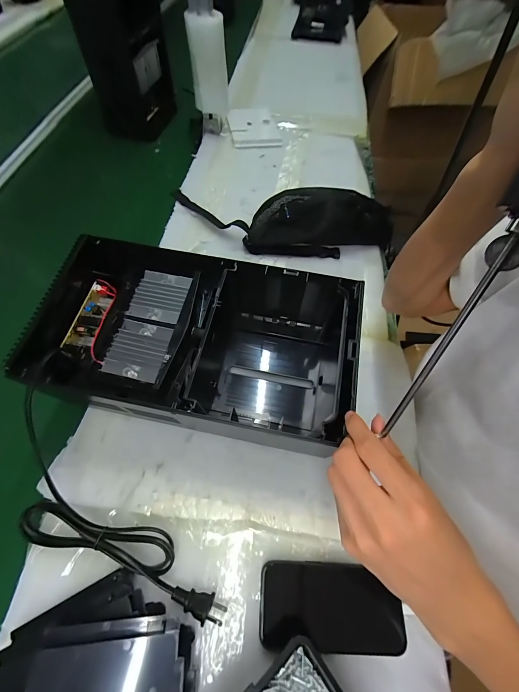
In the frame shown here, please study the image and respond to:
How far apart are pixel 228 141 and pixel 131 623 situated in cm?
95.4

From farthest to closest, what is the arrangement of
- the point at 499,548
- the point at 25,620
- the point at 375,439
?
the point at 25,620 > the point at 499,548 > the point at 375,439

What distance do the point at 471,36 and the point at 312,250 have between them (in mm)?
1824

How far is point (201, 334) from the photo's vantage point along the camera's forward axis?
1.104ft

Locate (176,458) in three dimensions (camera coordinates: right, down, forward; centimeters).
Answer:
(-10.9, 14.7, 38.8)

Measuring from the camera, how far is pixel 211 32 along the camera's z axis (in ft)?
1.956

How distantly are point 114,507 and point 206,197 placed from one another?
587 millimetres

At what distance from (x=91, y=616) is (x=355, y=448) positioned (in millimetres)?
302

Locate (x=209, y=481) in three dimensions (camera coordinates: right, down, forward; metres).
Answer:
(-0.063, 0.170, 0.373)

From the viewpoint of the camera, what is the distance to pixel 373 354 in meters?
0.455

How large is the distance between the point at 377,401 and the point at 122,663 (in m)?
0.388

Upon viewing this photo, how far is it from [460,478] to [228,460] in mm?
271

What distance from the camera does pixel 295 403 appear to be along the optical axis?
16.36 inches

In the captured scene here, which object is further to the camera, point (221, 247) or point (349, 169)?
point (349, 169)

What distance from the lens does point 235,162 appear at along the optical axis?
745 mm

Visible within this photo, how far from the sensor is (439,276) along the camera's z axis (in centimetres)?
30.3

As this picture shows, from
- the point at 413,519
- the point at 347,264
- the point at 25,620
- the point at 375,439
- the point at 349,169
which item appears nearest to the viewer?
the point at 413,519

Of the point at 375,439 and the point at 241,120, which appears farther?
the point at 241,120

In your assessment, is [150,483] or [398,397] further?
[398,397]

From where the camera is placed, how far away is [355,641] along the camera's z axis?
30.0 centimetres

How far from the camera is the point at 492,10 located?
1.486 metres

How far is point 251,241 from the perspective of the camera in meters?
0.562

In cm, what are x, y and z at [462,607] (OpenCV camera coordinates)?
(13.0, 16.8, 19.0)
